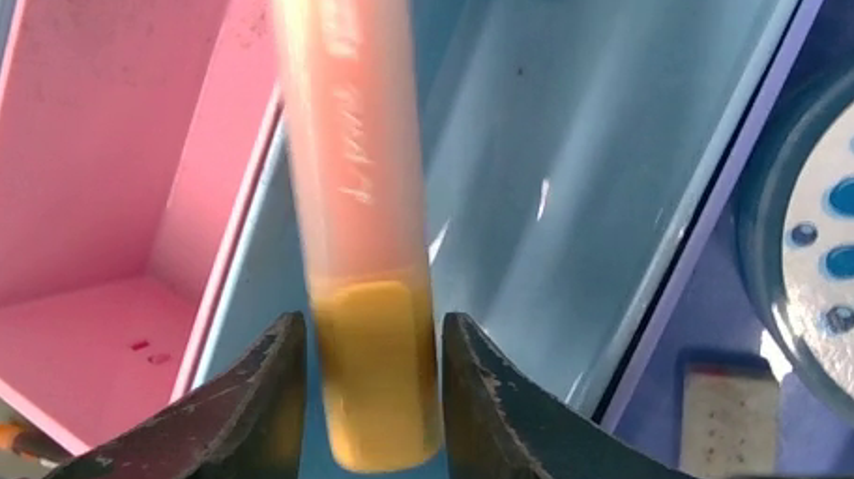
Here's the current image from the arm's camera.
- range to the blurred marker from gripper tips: 49 mm
